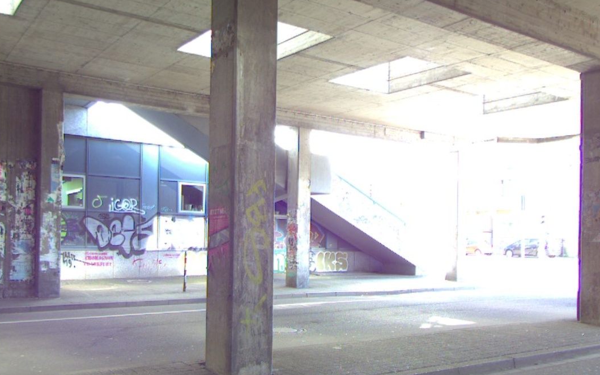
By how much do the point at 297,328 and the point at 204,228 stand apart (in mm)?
3623

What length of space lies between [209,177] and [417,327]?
4874 millimetres

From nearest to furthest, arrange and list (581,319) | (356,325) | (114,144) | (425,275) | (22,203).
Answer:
(356,325), (581,319), (22,203), (114,144), (425,275)

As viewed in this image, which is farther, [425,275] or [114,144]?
[425,275]

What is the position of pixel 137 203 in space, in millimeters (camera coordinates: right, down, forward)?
(-5050, 471, 16844)

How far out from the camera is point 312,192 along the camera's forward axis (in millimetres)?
18816

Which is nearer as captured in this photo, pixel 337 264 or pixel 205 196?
pixel 205 196

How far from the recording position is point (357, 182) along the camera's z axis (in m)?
22.6

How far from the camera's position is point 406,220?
24212mm

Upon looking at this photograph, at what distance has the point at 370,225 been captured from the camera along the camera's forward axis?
20372 mm

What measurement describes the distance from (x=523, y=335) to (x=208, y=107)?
525 cm

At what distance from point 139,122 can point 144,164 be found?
1.24 metres

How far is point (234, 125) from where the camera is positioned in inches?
205

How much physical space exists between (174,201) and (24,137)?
643 cm

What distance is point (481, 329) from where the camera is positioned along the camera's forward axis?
819cm

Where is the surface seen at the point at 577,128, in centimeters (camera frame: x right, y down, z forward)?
(461, -92, 1014)

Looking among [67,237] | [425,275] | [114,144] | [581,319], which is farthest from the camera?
[425,275]

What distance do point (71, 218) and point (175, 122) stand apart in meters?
4.16

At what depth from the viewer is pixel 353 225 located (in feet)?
66.0

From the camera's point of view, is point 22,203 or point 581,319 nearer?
point 581,319

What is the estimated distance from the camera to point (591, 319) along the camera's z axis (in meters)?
9.63

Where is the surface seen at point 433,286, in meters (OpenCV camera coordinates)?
(4.06, 2.95, 17.63)

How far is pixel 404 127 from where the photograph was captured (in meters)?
19.0
